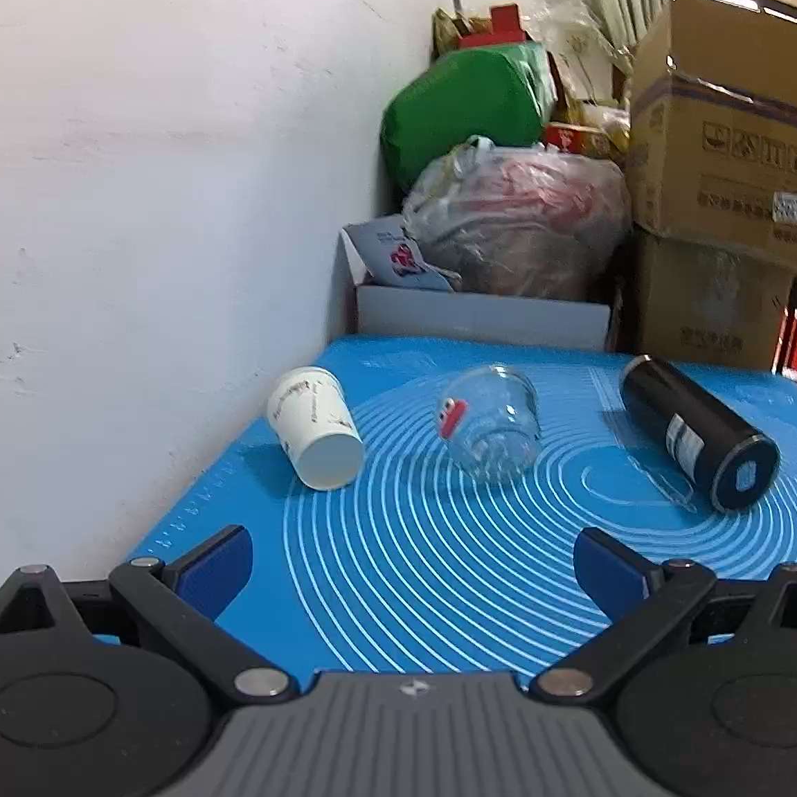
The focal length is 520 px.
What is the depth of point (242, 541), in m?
0.133
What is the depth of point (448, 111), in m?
0.760
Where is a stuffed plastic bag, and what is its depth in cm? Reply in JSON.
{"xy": [508, 220], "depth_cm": 71.7}
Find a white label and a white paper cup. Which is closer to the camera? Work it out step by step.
White label: at (789, 208), depth ≈ 52.5 cm
White paper cup: at (308, 414), depth ≈ 36.5 cm
Comparison: 36.5 < 52.5
Answer: white paper cup
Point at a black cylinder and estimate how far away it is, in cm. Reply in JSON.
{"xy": [727, 458], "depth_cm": 32.4}
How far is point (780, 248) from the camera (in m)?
0.552
